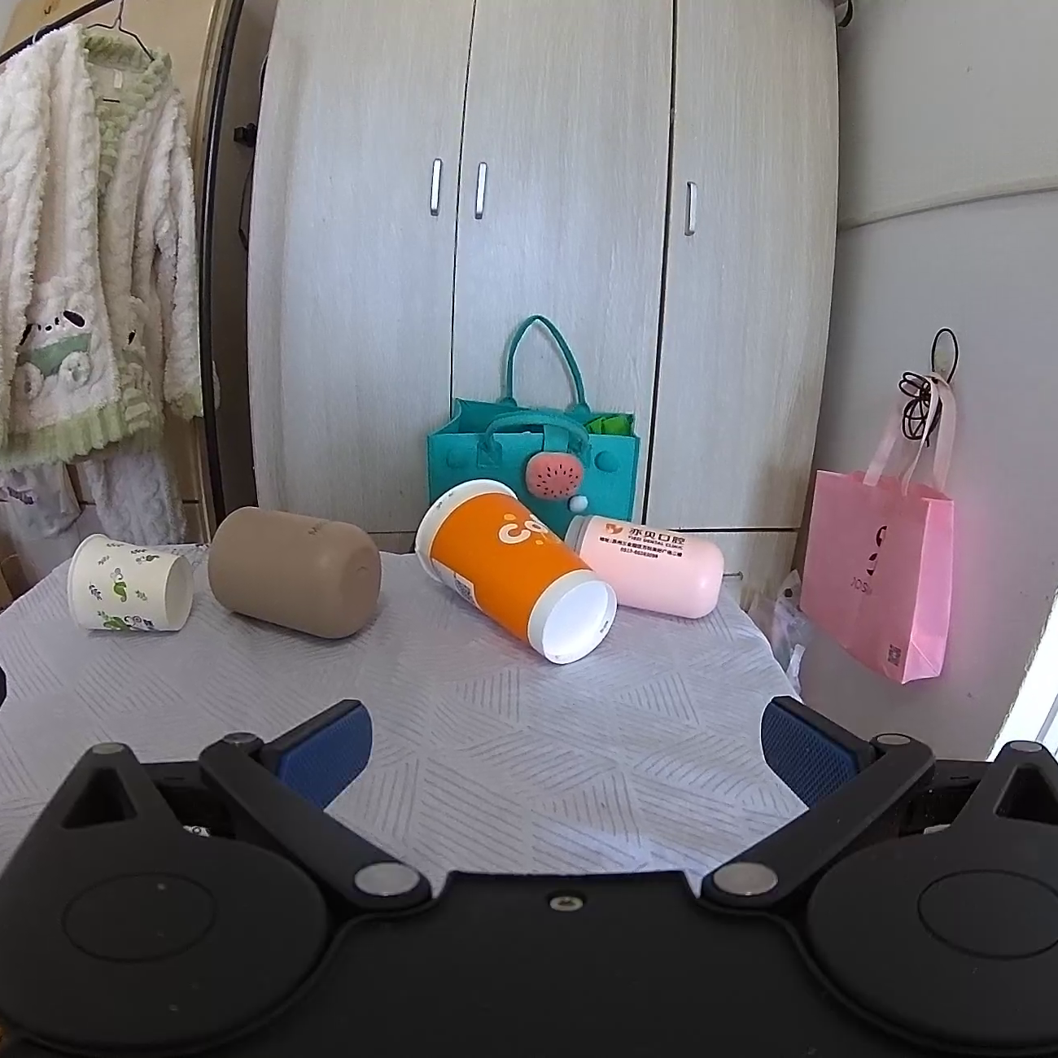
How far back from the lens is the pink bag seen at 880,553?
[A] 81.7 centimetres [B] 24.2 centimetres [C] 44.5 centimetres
A
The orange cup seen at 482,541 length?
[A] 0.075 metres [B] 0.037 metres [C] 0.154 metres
C
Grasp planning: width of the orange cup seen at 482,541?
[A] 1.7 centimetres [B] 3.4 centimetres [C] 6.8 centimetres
C
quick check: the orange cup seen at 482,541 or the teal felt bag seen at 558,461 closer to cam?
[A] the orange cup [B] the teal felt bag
A
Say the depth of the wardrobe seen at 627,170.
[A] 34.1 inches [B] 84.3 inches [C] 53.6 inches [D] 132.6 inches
A
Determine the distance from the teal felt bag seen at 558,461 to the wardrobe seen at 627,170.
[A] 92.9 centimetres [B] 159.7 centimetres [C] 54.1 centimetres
C
